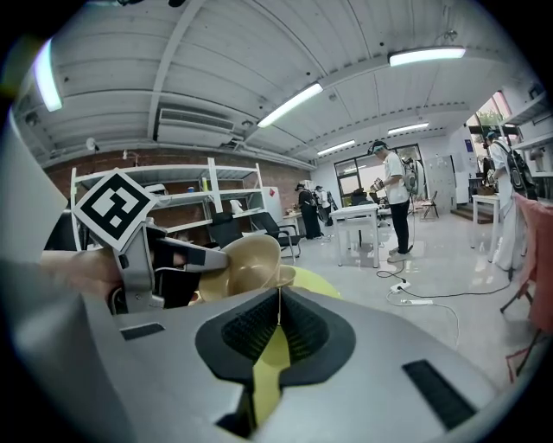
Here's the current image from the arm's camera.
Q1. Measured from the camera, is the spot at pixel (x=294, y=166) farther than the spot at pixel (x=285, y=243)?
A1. yes

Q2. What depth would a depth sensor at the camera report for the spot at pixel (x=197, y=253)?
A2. approx. 0.14 m

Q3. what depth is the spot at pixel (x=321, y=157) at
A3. approx. 5.10 m

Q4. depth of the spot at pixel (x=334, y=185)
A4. approx. 5.01 m

